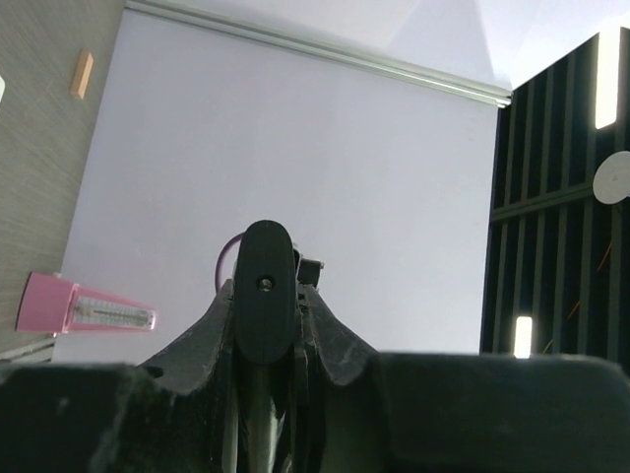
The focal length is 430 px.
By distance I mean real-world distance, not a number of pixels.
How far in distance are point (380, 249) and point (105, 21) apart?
0.72 meters

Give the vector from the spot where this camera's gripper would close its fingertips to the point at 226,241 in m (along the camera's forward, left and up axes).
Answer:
(0.740, 0.172, 0.007)

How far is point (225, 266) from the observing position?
879 mm

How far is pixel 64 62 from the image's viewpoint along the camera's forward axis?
60.8 centimetres

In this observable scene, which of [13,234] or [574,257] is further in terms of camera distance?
[574,257]

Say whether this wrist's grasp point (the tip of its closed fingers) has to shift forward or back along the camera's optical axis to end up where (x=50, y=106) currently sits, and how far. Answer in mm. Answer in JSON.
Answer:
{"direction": "forward", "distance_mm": 441}

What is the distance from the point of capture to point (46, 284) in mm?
629

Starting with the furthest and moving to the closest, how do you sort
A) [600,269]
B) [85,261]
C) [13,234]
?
[600,269] > [85,261] > [13,234]

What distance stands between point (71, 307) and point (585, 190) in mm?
2262

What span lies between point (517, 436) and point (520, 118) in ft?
10.01

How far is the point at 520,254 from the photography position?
2.49 m

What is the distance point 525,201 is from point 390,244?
1.83 meters

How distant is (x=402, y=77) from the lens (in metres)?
1.03

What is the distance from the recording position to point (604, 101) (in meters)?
2.15

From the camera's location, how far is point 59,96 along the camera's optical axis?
24.17 inches

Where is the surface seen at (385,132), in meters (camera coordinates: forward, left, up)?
(1.016, -0.162, 0.244)

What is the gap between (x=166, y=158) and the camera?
87.6cm

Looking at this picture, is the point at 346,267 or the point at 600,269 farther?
the point at 600,269

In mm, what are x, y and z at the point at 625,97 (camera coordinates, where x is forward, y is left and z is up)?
(2034, -1399, 632)

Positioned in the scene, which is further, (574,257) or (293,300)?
(574,257)

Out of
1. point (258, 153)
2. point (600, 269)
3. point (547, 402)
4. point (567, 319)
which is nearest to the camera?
point (547, 402)

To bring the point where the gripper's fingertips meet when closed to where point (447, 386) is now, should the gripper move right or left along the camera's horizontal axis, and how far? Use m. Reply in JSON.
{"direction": "right", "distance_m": 0.026}

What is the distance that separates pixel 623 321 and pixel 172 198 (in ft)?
6.42

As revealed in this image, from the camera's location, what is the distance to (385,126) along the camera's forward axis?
40.05 inches

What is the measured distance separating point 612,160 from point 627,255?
1.388 feet

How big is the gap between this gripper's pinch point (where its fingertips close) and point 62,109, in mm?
654

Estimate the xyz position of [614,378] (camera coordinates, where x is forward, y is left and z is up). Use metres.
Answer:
(0.036, -0.024, -0.011)
